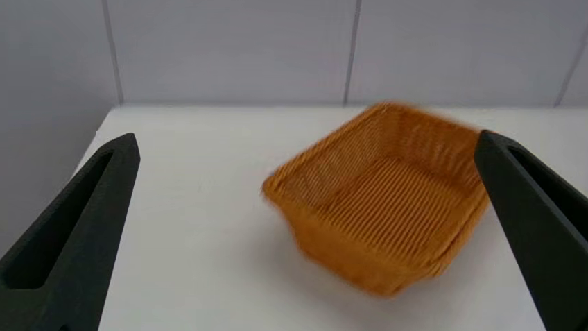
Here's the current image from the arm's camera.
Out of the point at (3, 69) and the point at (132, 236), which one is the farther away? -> The point at (3, 69).
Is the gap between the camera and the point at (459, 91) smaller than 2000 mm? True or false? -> True.
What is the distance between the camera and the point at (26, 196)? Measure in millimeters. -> ~864 mm.
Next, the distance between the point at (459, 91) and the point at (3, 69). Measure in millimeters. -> ~787 mm.
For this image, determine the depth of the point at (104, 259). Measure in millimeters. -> ~92 mm.
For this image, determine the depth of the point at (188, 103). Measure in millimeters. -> ~778 mm.
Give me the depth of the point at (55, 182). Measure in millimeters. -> ~853 mm.
